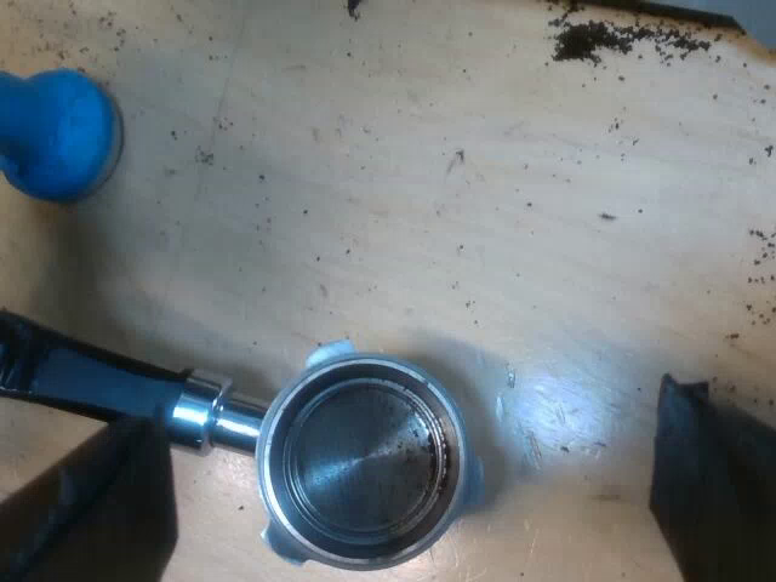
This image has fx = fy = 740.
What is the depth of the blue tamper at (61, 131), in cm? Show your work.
Real size ≈ 5.0 cm
Edges: (61, 69), (61, 201)
Apparent size = 201 − 69 = 132 px
Depth = focal length × real size ÷ apparent size = 740 × 5.0 ÷ 132 = 28.0 cm
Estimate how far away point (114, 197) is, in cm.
28.9
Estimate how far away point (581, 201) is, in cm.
23.6
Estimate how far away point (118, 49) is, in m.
0.30
